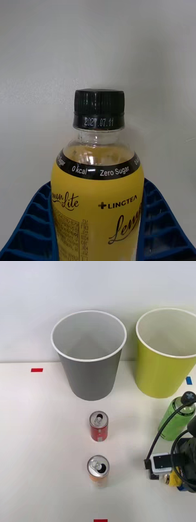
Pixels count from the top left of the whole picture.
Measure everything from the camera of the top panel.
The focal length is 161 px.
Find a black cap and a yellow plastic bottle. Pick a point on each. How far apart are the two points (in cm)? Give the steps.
Black cap: pixel (99, 107), depth ≈ 9.6 cm
Yellow plastic bottle: pixel (98, 212), depth ≈ 9.3 cm
Difference across the image ≈ 6.2 cm
Depth difference = 9.6 - 9.3 = 0.3 cm
Total distance = √(difference across the image² + depth difference²) = √(6.2² + 0.3²) = 6.2 cm
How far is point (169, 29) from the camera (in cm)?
12.1
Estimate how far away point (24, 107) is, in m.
0.134
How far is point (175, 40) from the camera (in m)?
0.123
